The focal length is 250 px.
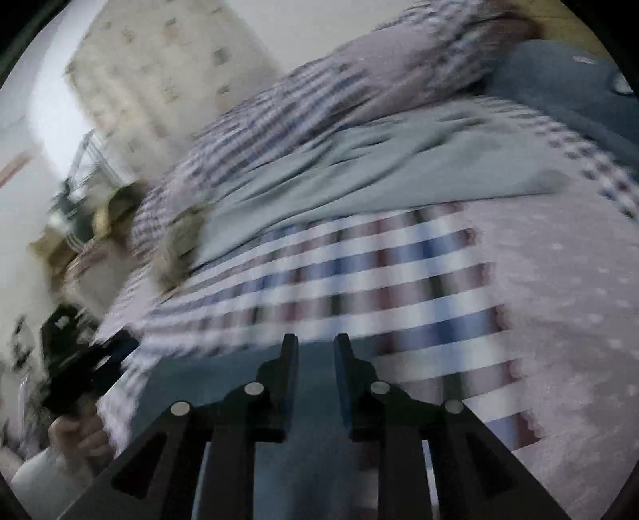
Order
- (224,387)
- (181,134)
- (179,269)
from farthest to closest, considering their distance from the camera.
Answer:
(181,134) > (179,269) > (224,387)

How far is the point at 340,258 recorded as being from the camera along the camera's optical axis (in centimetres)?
27.7

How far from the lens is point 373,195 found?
307 millimetres

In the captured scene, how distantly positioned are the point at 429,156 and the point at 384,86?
1.185ft

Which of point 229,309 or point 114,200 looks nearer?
point 229,309

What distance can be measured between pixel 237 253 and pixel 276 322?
19.0cm

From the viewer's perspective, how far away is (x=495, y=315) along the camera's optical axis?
15.4 cm

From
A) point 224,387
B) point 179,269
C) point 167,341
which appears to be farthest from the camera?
point 179,269

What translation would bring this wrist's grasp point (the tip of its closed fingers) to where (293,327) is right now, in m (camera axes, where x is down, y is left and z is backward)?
(0.014, 0.023, -0.119)

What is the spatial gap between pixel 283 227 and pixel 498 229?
29.6 cm

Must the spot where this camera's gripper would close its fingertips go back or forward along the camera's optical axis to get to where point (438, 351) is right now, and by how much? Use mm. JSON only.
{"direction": "forward", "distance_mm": 34}

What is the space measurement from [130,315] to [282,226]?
1.911ft

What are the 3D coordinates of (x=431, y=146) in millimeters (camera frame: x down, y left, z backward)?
(-197, -174, -302)

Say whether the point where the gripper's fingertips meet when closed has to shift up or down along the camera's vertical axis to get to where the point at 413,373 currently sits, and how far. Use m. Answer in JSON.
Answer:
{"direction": "down", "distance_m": 0.034}

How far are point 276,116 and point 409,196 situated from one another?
51.2 cm

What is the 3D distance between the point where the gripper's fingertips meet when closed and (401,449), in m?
0.083

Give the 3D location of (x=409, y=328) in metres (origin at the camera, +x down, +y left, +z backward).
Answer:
(0.042, -0.078, -0.191)

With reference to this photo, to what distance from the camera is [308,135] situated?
598 millimetres

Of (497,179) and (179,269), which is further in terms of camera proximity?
(179,269)

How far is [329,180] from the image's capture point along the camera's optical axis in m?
0.385

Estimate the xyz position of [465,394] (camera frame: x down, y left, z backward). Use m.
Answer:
(0.078, -0.100, -0.128)

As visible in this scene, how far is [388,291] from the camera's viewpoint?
8.86 inches

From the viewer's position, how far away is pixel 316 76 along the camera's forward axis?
0.498m

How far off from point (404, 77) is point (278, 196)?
1.506 feet

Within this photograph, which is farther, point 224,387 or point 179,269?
point 179,269

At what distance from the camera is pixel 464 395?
0.128m

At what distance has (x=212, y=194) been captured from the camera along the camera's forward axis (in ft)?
2.376
